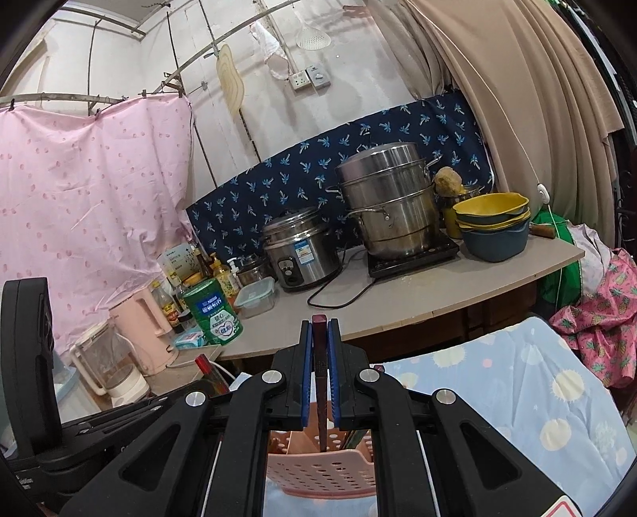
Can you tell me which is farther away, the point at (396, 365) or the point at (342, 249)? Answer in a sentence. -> In terms of distance to the camera, between the point at (396, 365) and the point at (342, 249) the larger belongs to the point at (342, 249).
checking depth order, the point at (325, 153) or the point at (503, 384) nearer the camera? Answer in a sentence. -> Looking at the point at (325, 153) and the point at (503, 384), what sits nearer the lens is the point at (503, 384).
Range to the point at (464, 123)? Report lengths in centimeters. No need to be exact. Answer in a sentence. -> From where the picture was taken, the point at (464, 123) is about 74 cm away.
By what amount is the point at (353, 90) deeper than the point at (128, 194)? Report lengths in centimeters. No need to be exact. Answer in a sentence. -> Depth-wise, the point at (353, 90) exceeds the point at (128, 194) by 13 cm.
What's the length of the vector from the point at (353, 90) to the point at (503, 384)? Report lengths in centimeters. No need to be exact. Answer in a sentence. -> The direct distance between the point at (353, 90) and the point at (503, 384) works out to 120 cm.
